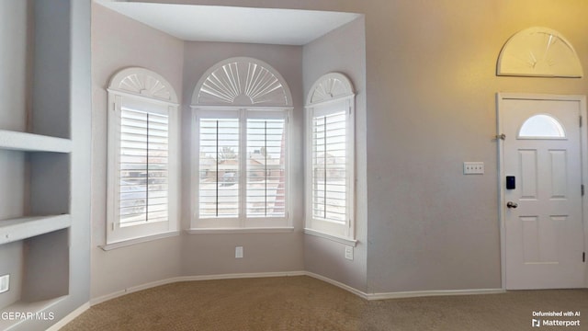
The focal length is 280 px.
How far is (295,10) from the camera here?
2684 mm

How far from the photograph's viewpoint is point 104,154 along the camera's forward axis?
8.76 ft

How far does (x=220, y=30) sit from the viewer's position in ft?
9.95

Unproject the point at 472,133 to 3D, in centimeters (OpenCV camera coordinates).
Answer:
(178, -32, 280)

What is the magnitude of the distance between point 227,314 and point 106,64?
2.56m

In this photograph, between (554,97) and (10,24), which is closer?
(10,24)

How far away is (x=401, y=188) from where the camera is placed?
9.00 ft

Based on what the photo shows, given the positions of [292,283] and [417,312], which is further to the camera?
[292,283]

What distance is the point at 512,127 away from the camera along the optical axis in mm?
2818

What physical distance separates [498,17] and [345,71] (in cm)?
161

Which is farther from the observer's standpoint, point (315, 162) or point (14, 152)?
point (315, 162)

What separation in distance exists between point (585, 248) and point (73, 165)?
4876mm

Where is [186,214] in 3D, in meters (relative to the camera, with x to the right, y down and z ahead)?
(-1.23, 0.56, 3.21)

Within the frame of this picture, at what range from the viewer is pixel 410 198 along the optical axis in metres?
2.75

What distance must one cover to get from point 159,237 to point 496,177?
11.6ft

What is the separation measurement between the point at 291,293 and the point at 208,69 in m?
2.61

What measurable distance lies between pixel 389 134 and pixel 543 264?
2.02m

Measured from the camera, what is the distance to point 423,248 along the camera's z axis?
2.74m

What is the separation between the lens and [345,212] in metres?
2.90

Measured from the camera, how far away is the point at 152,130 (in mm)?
2973

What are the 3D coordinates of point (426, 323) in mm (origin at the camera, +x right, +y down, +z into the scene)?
(1077, 1278, 2287)
